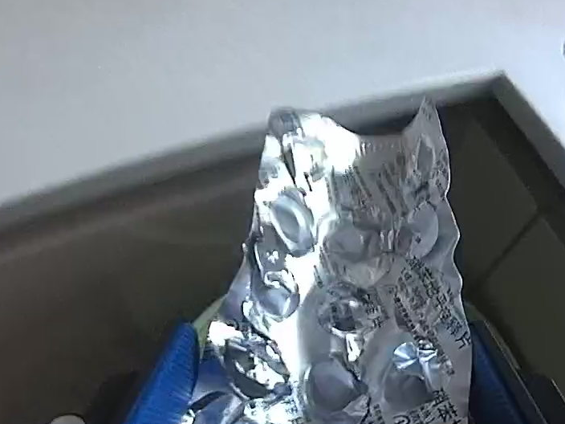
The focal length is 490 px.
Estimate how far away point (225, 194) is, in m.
0.270
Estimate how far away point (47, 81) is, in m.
0.224
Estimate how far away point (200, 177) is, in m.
0.244
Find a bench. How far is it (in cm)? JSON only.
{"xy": [256, 12], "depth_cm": 27.0}
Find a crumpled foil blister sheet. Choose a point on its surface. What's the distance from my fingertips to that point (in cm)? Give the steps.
Where the fingertips would meet: at (325, 341), depth: about 13.1 cm
Crumpled foil blister sheet: at (348, 333), depth: about 11.4 cm
Ahead = object depth - fingertip depth = 11.4 - 13.1 = -1.7 cm
Right of the fingertips: about 0.6 cm
Down from the fingertips: about -0.6 cm
Straight-line distance = sqrt(ahead^2 + right^2 + down^2) = sqrt((-1.7)^2 + 0.6^2 + (-0.6)^2) = 1.9 cm
